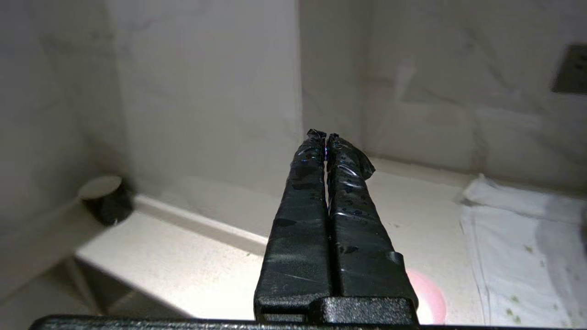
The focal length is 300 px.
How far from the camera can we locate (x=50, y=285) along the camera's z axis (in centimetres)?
60.6

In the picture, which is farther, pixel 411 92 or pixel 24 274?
pixel 411 92

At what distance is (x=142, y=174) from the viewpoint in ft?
2.25

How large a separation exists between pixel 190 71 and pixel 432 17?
1.746 ft

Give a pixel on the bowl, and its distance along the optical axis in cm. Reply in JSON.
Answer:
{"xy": [429, 298], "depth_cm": 50.8}

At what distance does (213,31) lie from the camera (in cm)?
42.3

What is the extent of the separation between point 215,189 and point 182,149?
0.329 feet

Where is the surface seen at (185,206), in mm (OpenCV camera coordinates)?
(-243, 89, 666)

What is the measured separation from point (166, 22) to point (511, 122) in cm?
73.6

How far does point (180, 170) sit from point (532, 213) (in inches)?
30.45

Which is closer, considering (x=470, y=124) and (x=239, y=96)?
(x=239, y=96)

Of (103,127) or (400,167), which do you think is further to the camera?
(400,167)

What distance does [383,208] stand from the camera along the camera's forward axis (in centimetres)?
71.5

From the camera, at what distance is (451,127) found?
742 mm

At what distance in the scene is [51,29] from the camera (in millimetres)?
588

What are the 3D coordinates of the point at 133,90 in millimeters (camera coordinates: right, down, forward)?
(-303, -146, 561)

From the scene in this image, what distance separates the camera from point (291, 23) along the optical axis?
0.37m

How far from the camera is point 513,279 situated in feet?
1.74
